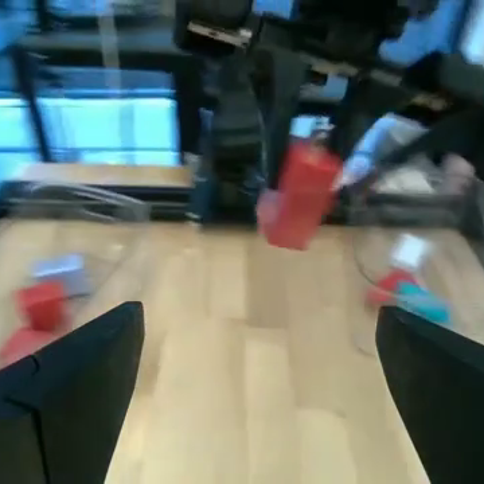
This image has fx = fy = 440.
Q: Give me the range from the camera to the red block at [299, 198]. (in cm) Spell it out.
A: Twenty-six centimetres.
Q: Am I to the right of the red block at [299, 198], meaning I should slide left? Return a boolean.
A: False
